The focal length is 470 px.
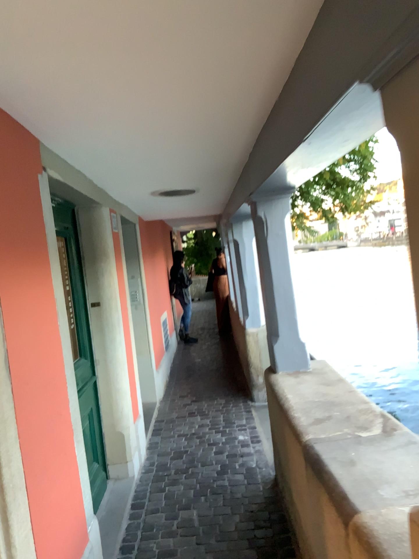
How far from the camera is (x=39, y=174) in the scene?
179 centimetres

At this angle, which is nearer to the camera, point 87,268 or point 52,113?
point 52,113

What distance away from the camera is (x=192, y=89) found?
1.62 meters

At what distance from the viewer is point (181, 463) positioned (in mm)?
3469

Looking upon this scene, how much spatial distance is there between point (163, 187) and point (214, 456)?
205 cm

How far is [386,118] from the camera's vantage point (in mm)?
962

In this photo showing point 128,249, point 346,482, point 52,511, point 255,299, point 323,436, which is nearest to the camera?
point 346,482

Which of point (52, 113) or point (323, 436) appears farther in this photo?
point (323, 436)

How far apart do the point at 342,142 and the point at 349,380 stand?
1.44 metres

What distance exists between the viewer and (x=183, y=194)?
3.82 metres

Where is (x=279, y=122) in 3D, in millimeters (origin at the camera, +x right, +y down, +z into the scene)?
(272, -580, 1787)

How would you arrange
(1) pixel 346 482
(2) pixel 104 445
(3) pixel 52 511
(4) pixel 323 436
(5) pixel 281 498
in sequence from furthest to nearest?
(2) pixel 104 445
(5) pixel 281 498
(4) pixel 323 436
(3) pixel 52 511
(1) pixel 346 482

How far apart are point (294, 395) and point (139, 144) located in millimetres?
1498

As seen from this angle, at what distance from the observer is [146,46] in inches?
50.3

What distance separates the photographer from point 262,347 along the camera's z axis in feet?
15.2

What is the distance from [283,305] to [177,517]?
1401 millimetres

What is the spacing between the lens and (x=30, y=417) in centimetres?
154

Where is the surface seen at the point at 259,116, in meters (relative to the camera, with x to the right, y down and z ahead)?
(0.22, -0.67, 1.97)

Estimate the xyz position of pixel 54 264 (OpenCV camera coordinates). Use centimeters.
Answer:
(-66, -4, 200)

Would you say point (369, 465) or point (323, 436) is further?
point (323, 436)

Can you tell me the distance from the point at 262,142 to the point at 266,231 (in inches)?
33.0

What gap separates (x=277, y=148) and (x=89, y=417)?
6.24 feet

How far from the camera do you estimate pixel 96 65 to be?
1358mm
